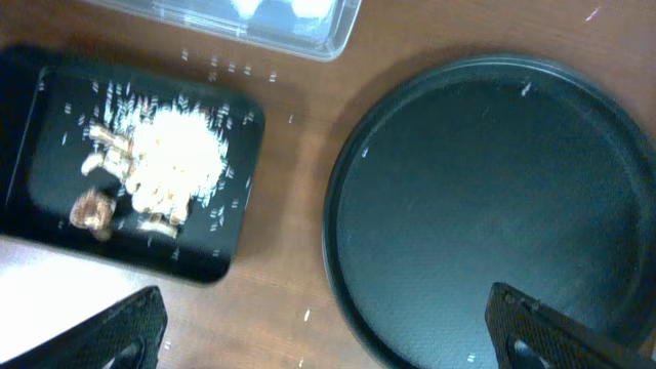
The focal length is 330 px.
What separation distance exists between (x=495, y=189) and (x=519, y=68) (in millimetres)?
129

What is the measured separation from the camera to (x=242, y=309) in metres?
0.355

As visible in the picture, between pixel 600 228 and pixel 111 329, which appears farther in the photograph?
pixel 600 228

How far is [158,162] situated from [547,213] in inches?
16.65

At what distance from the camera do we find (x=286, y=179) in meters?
0.359

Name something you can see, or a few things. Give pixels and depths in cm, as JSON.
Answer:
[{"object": "shallow black tray", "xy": [30, 133], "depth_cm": 35.7}, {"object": "food scraps", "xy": [154, 168], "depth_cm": 35.4}]

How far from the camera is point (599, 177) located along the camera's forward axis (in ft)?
1.175

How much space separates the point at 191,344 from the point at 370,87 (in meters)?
0.338

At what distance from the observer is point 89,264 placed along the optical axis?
0.356 m

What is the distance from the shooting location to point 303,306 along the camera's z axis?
35.6cm

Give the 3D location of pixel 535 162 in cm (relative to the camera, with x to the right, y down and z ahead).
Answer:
(22.5, -2.5, 35.9)

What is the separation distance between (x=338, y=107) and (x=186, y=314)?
0.277 m

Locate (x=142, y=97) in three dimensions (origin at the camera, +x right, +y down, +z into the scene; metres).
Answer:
(-0.201, -0.095, 0.357)

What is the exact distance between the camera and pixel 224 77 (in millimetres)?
361

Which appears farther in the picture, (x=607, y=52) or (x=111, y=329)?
(x=607, y=52)

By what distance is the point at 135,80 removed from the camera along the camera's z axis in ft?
1.133

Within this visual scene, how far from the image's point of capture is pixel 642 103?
1.195ft
